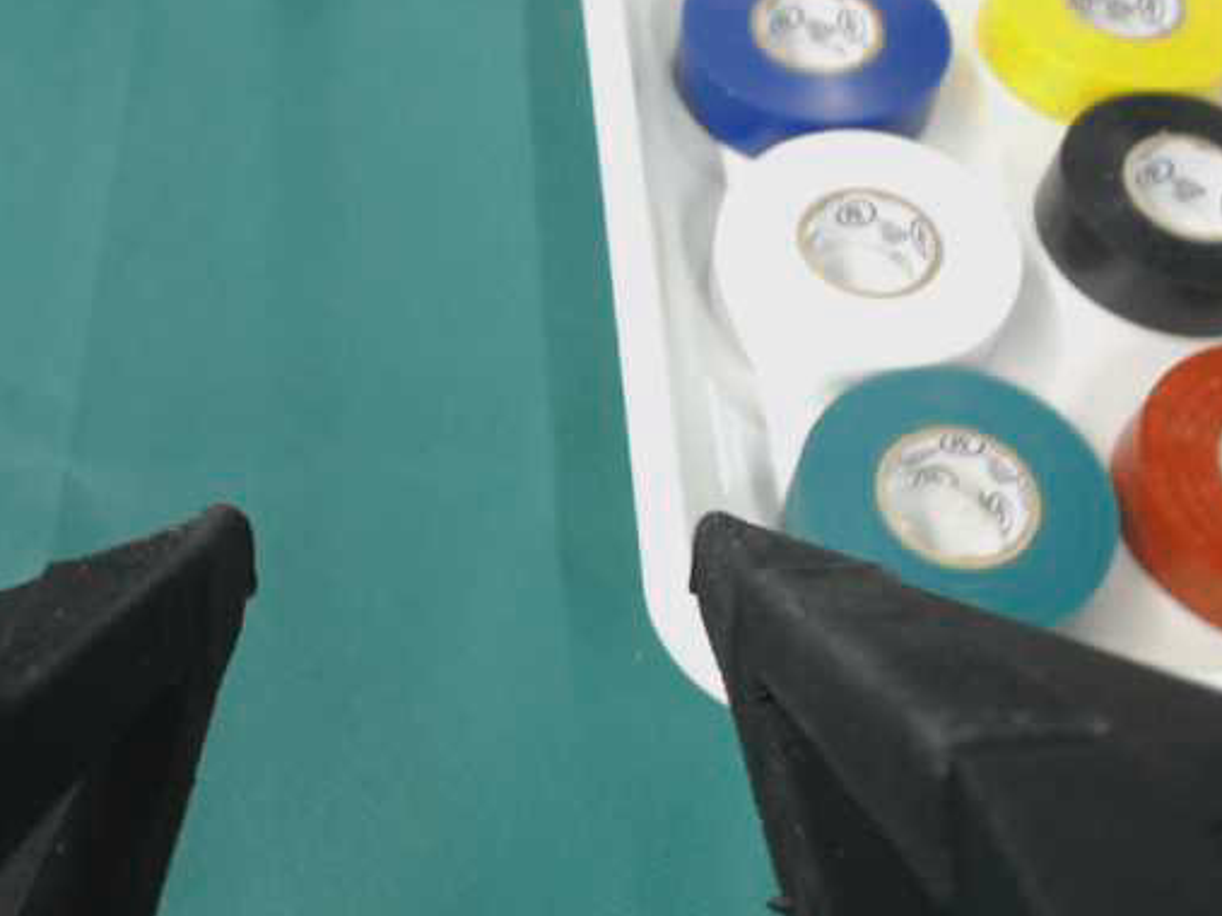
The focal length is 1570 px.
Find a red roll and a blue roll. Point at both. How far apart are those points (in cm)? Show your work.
Red roll: pixel (1199, 466), depth ≈ 35.9 cm
Blue roll: pixel (808, 37), depth ≈ 43.7 cm
Gap across the image ≈ 14.2 cm
Depth gap = 43.7 - 35.9 = 7.8 cm
Straight-line distance = √(gap across the image² + depth gap²) = √(14.2² + 7.8²) = 16.2 cm
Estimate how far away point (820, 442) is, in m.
0.358
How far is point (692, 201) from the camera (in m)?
0.420
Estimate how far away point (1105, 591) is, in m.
0.363
